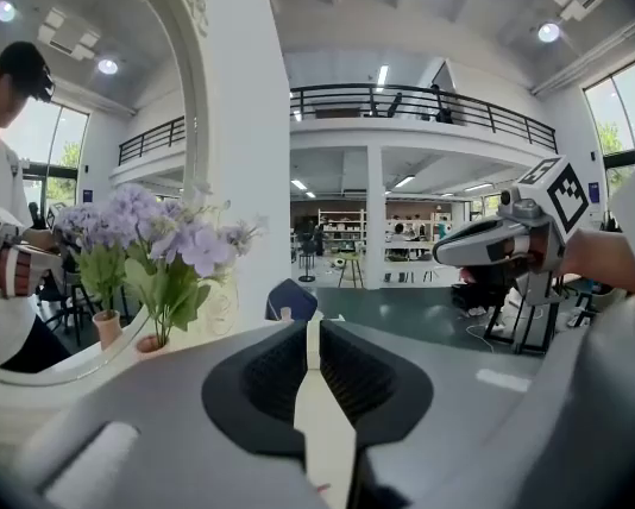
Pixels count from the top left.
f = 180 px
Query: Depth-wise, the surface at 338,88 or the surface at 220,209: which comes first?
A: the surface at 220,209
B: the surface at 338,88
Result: A
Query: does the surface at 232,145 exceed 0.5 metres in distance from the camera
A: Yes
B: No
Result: B
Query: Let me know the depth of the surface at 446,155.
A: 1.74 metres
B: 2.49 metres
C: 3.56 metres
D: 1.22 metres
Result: B
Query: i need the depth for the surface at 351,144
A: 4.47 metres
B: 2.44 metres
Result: B
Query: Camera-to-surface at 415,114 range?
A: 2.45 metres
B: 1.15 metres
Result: A
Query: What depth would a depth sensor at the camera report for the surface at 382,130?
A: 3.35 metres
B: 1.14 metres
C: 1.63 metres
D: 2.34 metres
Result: D
